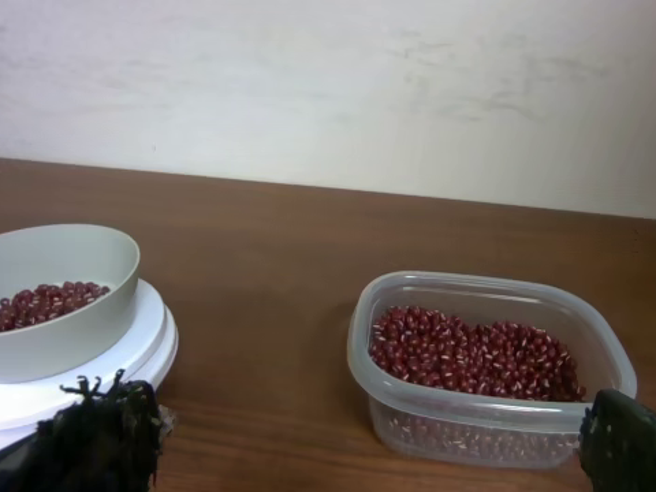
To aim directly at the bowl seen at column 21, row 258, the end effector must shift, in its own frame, down.
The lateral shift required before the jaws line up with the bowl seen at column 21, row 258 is 246 mm left.
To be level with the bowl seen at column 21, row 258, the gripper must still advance 197 mm.
